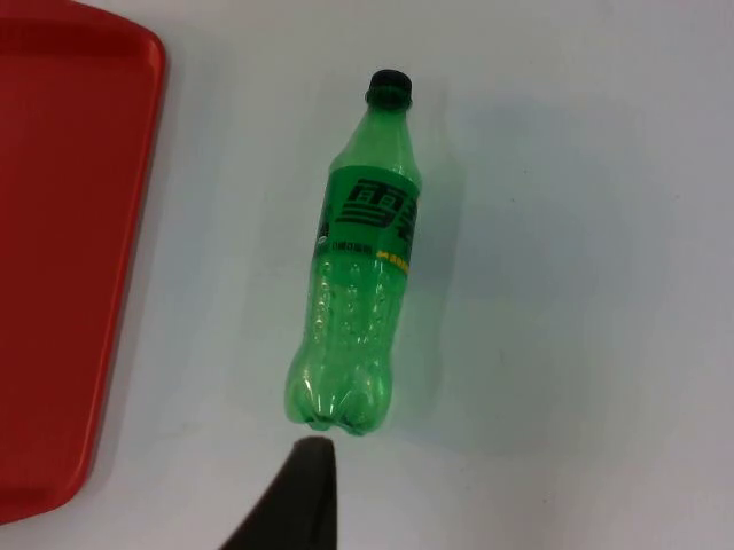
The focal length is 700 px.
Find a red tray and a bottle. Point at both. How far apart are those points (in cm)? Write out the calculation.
Red tray: at (83, 69), depth: about 53.8 cm
Bottle: at (340, 377), depth: about 39.5 cm
Offset across the image: about 29.7 cm
Depth offset = 53.8 - 39.5 = 14.3 cm
Distance = sqrt(offset across the image^2 + depth offset^2) = sqrt(29.7^2 + 14.3^2) = 33.0 cm
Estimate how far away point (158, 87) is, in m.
0.524
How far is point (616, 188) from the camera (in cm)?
47.9
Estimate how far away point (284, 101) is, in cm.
52.1
